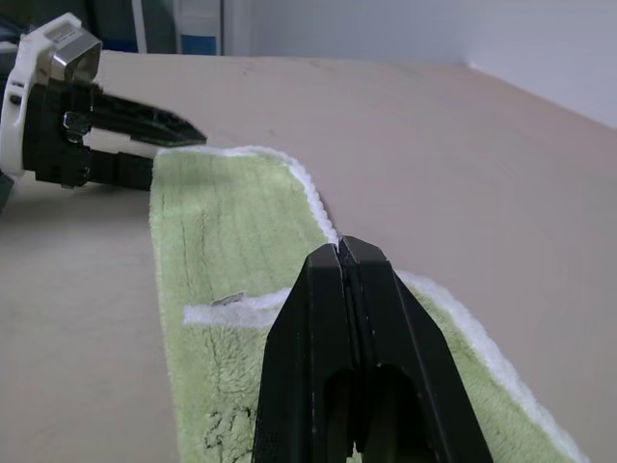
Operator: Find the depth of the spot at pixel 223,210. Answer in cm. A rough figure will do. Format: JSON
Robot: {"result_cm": 26}
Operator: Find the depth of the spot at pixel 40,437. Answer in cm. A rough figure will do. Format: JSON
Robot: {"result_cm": 15}
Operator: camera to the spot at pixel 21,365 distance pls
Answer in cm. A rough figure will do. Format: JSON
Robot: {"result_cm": 17}
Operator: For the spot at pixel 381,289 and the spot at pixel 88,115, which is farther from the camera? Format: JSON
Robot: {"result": "spot at pixel 88,115"}
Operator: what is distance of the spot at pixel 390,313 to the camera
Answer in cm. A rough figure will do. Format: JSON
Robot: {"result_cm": 7}
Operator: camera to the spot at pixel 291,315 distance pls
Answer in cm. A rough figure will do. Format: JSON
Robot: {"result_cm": 7}
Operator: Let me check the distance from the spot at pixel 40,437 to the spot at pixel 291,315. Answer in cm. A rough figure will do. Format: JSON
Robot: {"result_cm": 14}
